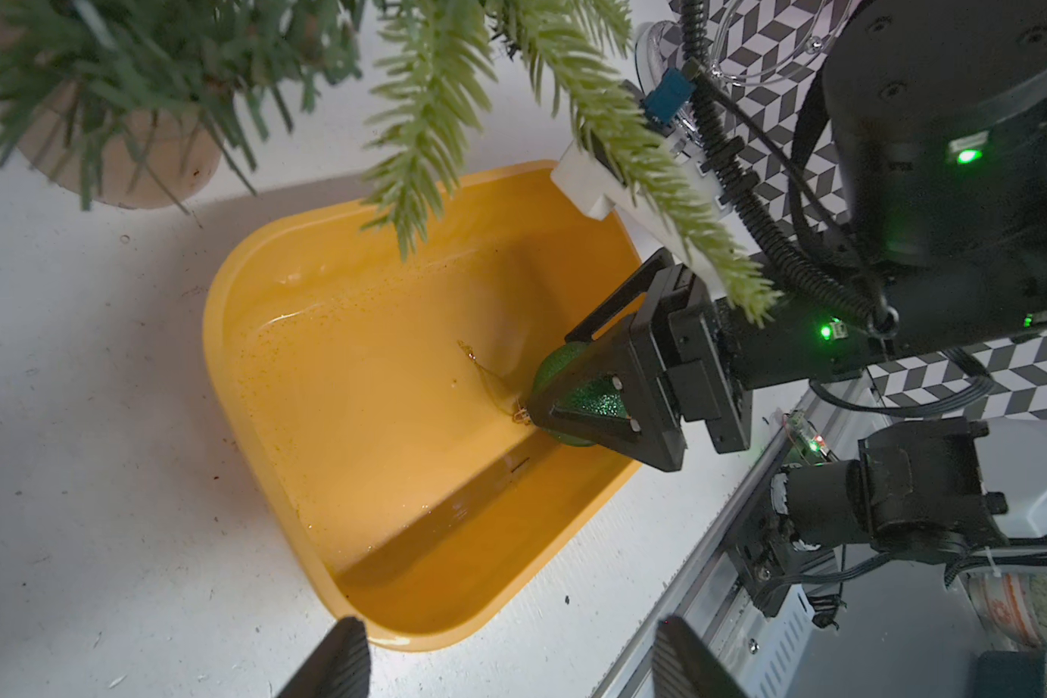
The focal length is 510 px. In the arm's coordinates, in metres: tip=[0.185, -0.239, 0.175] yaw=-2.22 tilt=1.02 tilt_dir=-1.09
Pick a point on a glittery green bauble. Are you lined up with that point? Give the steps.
Glittery green bauble: pixel (593, 399)
Spot straight below the gripper: (262, 596)
Gap right in the picture ≈ 0.125 m
Gap up in the picture ≈ 0.081 m
Picture right, in the arm's axes = (cos(yaw), sin(yaw)) = (cos(-2.22), sin(-2.22)) = (-0.605, -0.797)
Picture up, in the arm's axes = (-sin(yaw), cos(yaw)) = (0.797, -0.605)
Move = gap right · picture right + gap up · picture up = 0.125 · (-0.605, -0.797) + 0.081 · (0.797, -0.605) = (-0.011, -0.149) m
New position = tip + move = (0.185, -0.239) + (-0.011, -0.149) = (0.174, -0.388) m
Distance to move = √((-0.011)² + (-0.149)²) = 0.149 m
Lined up (within 0.02 m)? 0.149 ≥ 0.02, so no
